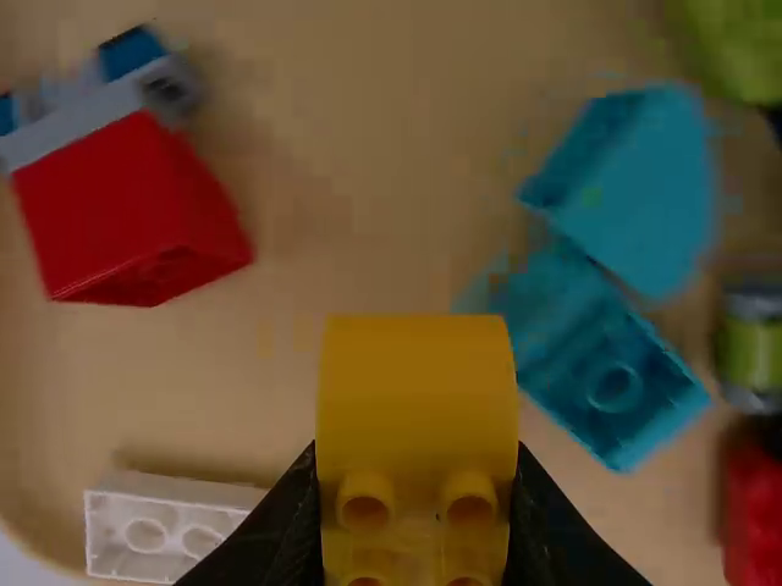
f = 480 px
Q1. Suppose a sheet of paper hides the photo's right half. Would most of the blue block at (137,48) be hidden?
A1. no

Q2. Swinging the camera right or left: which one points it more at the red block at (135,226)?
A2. left

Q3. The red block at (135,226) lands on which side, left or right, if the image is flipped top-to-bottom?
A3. left

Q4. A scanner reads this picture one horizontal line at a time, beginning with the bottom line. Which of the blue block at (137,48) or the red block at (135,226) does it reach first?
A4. the red block

